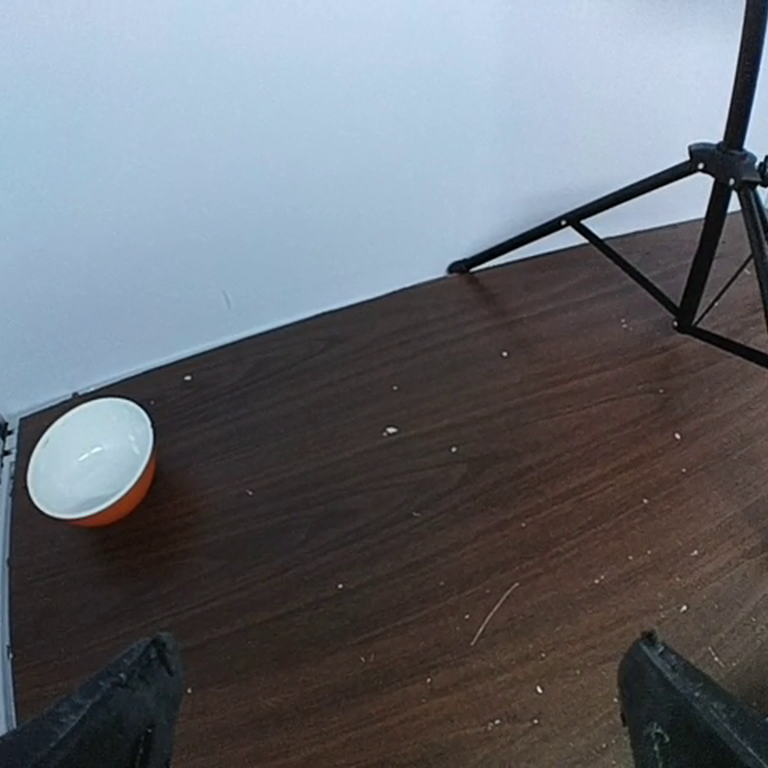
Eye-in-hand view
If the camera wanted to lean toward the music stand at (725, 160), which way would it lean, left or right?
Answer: right
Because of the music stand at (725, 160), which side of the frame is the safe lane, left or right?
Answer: left
